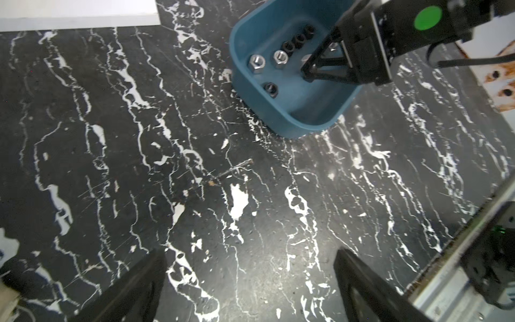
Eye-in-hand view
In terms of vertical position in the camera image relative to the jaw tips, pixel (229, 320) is further down.
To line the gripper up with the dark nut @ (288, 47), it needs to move 6cm to the right.
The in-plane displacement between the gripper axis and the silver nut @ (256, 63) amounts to 1cm to the right and 8cm up.
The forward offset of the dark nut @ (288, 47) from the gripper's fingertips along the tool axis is 29cm.
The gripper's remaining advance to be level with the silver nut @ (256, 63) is 25cm.
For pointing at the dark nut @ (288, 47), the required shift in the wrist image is up.
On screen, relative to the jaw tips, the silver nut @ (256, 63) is higher.
